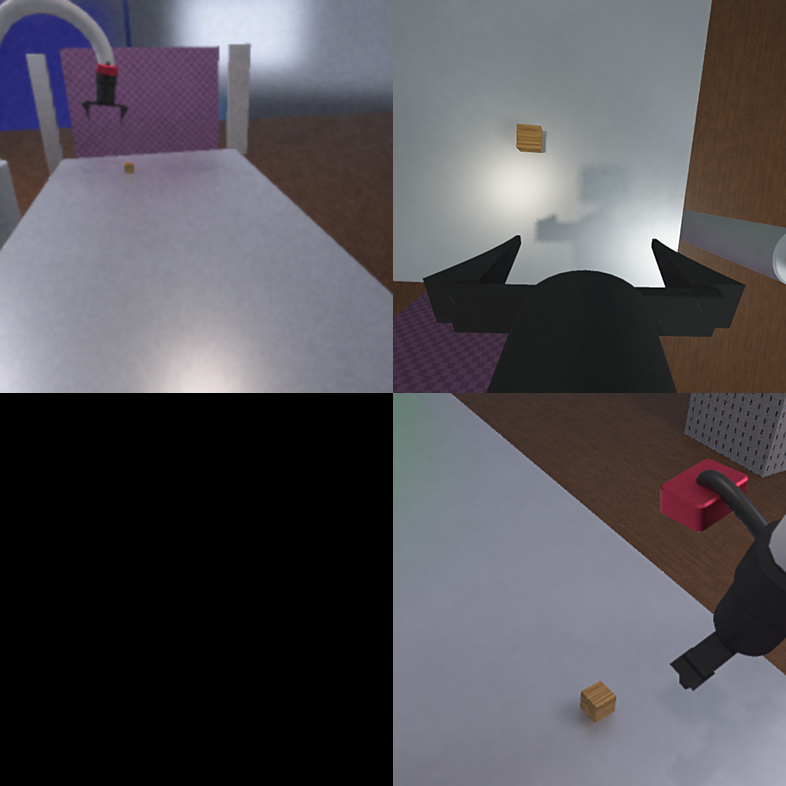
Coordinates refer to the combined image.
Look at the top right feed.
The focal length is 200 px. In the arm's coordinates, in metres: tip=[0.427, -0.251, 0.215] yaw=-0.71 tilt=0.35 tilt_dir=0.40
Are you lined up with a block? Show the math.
Block: pixel (529, 138)
Where the gripper would land: (571, 215)
Gap right in the image ≈ -0.053 m
Gap up in the image ≈ 0.094 m
Image right, in the arm's axes = (cos(yaw), sin(yaw)) = (cos(-0.71), sin(-0.71)) = (0.758, -0.652)
Image up, in the arm's axes = (-sin(yaw), cos(yaw)) = (0.652, 0.758)
Move = gap right * image right + gap up * image up = -0.053 * (0.758, -0.652) + 0.094 * (0.652, 0.758) = (0.021, 0.106) m
New position = tip + move = (0.427, -0.251) + (0.021, 0.106) = (0.448, -0.145) m
Distance to move = sqrt(0.021^2 + 0.106^2) = 0.108 m
Lined up (within 0.02 m)? 0.108 >= 0.02, so no
